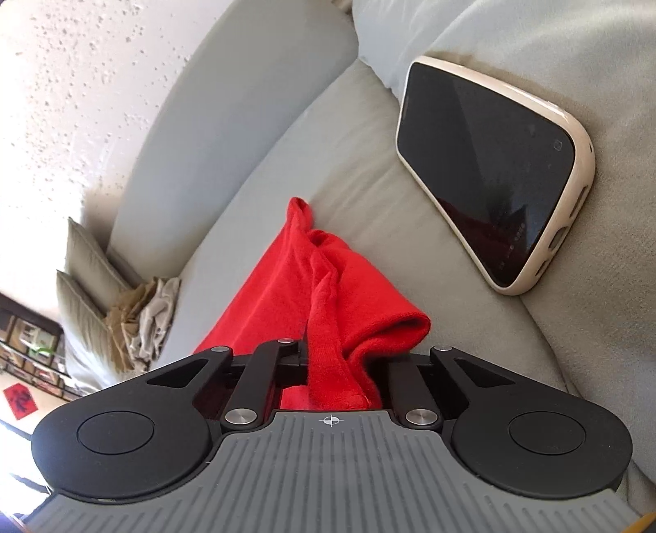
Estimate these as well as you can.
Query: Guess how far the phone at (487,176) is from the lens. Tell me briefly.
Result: From the lens, the phone at (487,176) is about 4.8 in away.
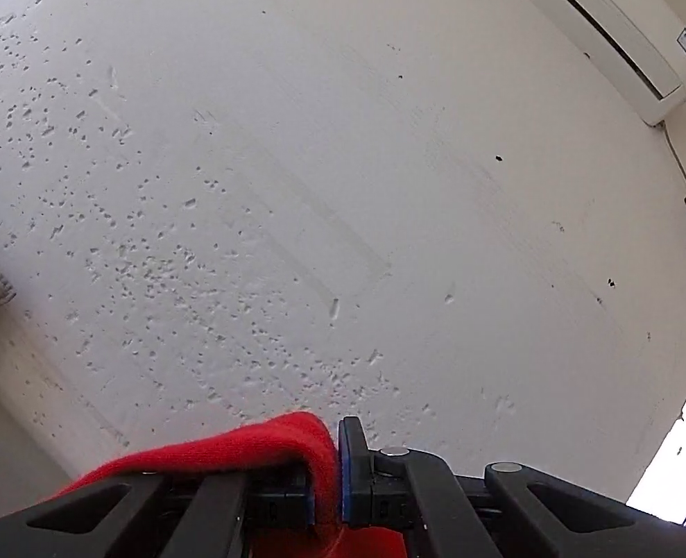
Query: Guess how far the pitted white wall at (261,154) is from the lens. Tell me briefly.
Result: From the lens, the pitted white wall at (261,154) is about 37.9 in away.
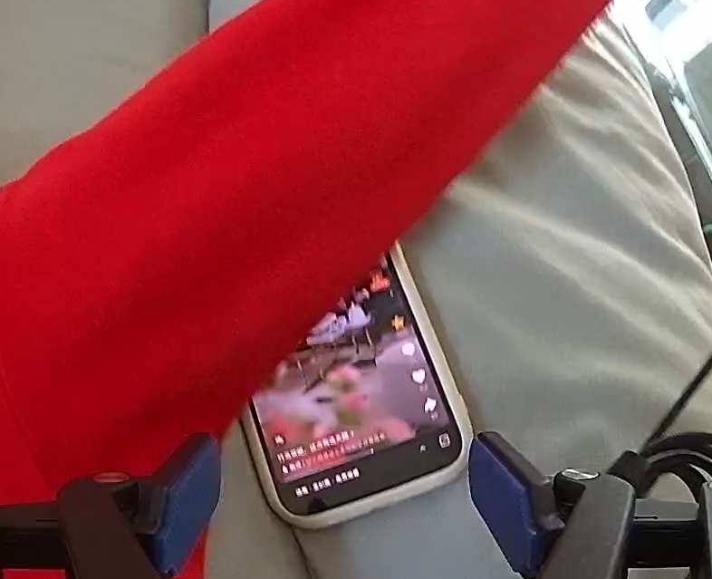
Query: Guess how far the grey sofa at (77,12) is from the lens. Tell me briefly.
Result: From the lens, the grey sofa at (77,12) is about 12.3 in away.
